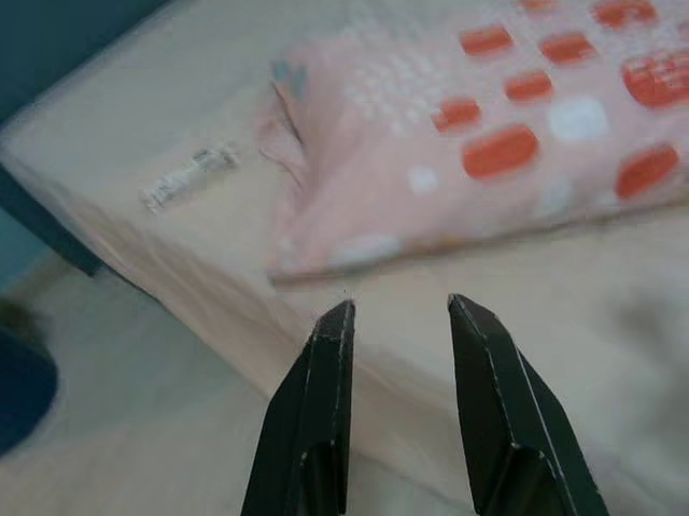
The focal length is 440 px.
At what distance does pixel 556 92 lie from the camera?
42.1 cm

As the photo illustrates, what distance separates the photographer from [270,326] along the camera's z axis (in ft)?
1.64

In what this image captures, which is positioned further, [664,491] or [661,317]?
[661,317]

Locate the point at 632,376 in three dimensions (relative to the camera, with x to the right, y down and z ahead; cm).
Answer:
(24.4, 10.3, 37.7)

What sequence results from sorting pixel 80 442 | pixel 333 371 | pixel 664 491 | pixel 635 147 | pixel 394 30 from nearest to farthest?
1. pixel 333 371
2. pixel 664 491
3. pixel 635 147
4. pixel 394 30
5. pixel 80 442

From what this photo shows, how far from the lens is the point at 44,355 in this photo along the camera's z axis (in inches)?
34.65

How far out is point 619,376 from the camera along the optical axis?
37.8 cm

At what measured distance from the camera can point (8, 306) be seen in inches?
36.67

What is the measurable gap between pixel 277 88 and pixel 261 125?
0.06m

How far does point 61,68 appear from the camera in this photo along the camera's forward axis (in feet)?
2.67

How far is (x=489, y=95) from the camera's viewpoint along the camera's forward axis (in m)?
0.43

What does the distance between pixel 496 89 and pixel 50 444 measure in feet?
3.11

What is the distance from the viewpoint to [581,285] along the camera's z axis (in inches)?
16.98

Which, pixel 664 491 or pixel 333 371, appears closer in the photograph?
pixel 333 371

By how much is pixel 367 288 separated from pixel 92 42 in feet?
2.53

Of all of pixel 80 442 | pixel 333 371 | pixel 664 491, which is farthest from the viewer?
pixel 80 442

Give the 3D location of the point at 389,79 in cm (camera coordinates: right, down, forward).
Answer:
(4.3, -19.2, 47.0)

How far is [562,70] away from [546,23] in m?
0.09

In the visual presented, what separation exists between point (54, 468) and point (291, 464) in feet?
3.17

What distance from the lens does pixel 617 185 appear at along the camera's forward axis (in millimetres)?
414

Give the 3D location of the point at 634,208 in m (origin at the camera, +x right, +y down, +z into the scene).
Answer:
(0.289, -0.051, 0.443)

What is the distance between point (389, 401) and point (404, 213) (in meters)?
0.20

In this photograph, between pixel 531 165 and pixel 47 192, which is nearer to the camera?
pixel 531 165
